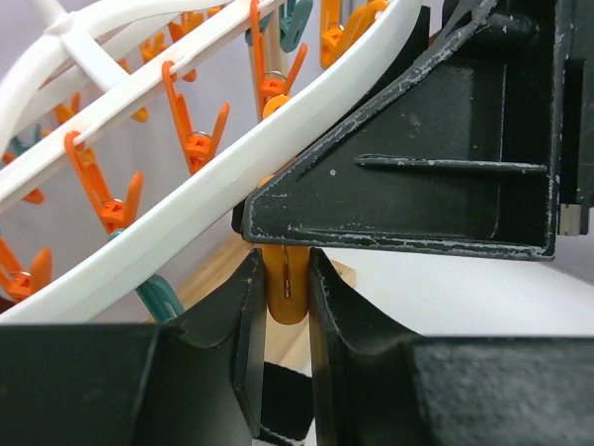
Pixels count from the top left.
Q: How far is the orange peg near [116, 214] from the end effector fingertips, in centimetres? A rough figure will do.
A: Roughly 12 centimetres
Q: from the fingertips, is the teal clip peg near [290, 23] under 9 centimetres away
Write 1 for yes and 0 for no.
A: 0
